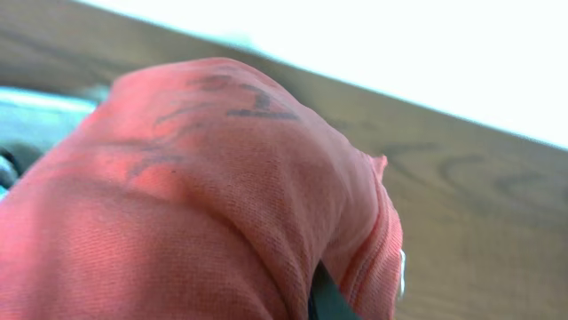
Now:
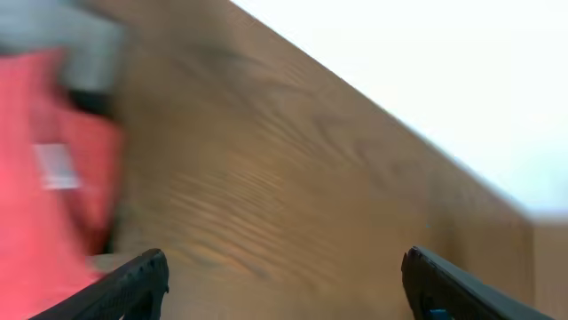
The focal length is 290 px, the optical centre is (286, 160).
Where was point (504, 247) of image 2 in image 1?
out of view
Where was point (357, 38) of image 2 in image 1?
[405, 50]
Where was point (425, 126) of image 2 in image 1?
[531, 124]
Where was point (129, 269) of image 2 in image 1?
on the gripper
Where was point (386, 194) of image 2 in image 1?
[498, 221]
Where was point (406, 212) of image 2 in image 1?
[536, 241]
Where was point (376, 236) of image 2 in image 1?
[500, 280]
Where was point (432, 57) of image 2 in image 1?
[512, 41]
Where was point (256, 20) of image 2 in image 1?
[293, 66]
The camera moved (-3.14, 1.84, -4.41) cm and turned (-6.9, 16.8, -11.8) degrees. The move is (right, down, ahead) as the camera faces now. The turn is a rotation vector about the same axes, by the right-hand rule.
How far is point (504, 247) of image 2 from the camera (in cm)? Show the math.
In image 1: out of view, so can't triangulate
Estimated depth ~ 78.6 cm
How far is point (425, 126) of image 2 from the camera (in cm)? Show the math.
In image 1: (531, 124)
Lens distortion: small
With the camera's turn undone = (531, 124) rotated by (6.9, -16.8, 11.8) degrees = (418, 133)
Disparity in x = 418 - 425 = -7 px, too small to triangulate
Estimated depth ~ 57.2 cm
